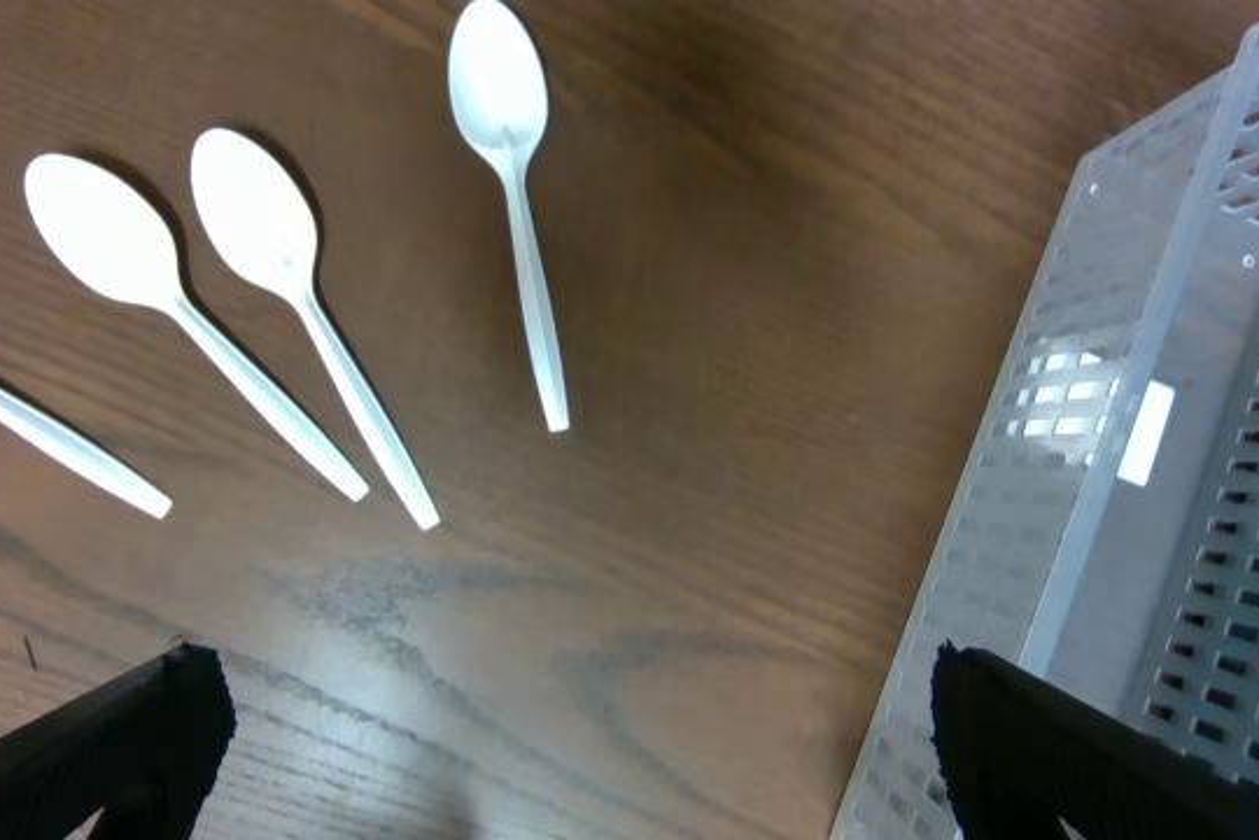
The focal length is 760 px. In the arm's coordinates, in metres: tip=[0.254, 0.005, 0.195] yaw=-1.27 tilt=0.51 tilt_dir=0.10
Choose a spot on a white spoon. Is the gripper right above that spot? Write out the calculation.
White spoon: at (497, 78)
Going straight down, the gripper lands at: (510, 530)
Error right in the picture ≈ -0.008 m
Error up in the picture ≈ 0.177 m
Picture right, in the arm's axes = (cos(yaw), sin(yaw)) = (cos(-1.27), sin(-1.27)) = (0.296, -0.955)
Picture up, in the arm's axes = (-sin(yaw), cos(yaw)) = (0.955, 0.296)
Move = error right × picture right + error up × picture up = -0.008 × (0.296, -0.955) + 0.177 × (0.955, 0.296) = (0.167, 0.060) m
New position = tip + move = (0.254, 0.005) + (0.167, 0.060) = (0.421, 0.065) m
Length of the move = √(0.167² + 0.060²) = 0.177 m
Lined up (within 0.02 m)? 0.177 ≥ 0.02, so no
